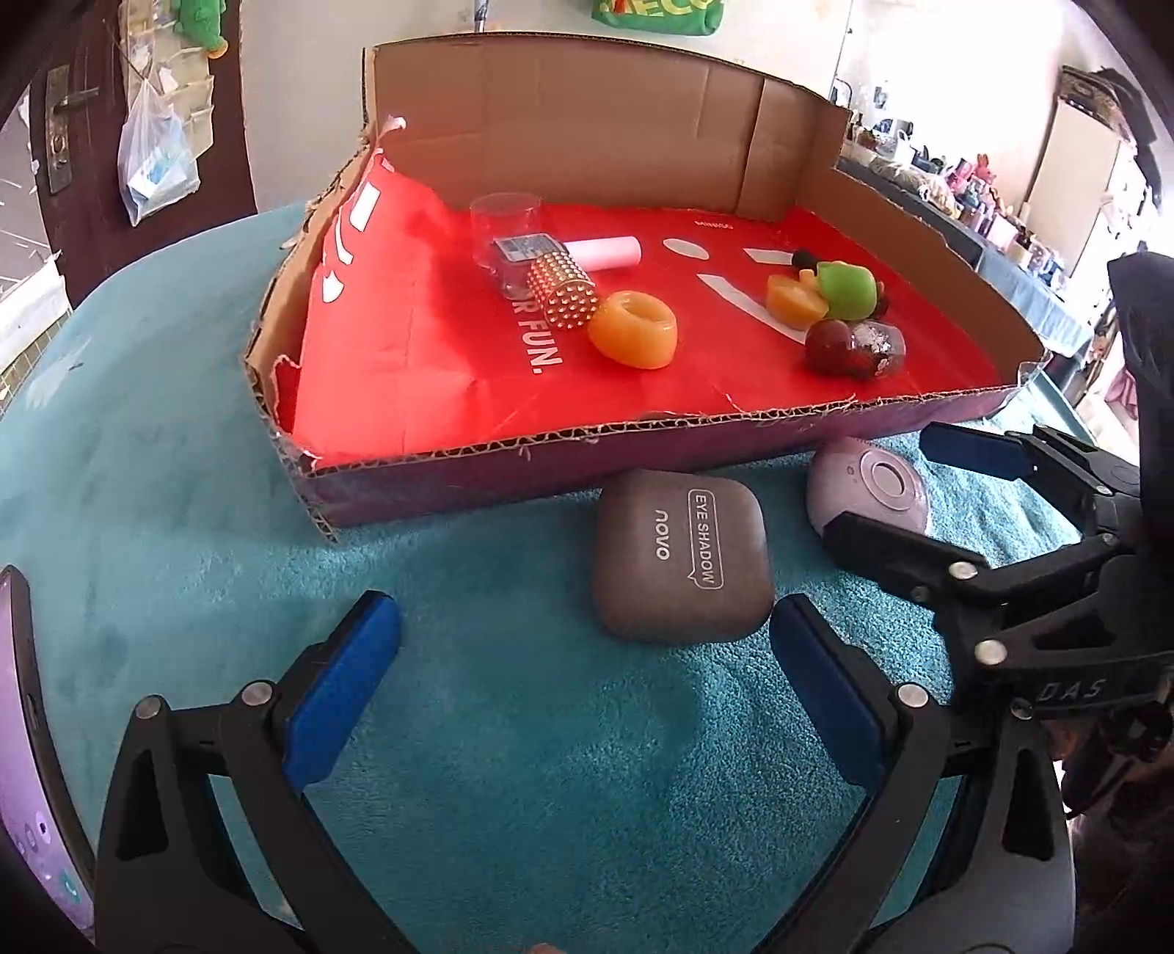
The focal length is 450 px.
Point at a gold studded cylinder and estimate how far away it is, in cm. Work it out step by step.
Pixel: (564, 289)
Edges: (538, 302), (589, 276)
Apparent span = √((589 − 538)² + (302 − 276)²) = 57 px
Real span ≈ 2.4 cm
Depth = focal length × real span ÷ apparent span = 450 × 2.4 ÷ 57 = 18.9 cm
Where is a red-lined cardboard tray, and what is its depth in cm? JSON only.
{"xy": [405, 389], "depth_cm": 13.9}
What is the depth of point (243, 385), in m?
0.156
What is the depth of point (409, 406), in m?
0.135
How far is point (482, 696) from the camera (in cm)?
9.8
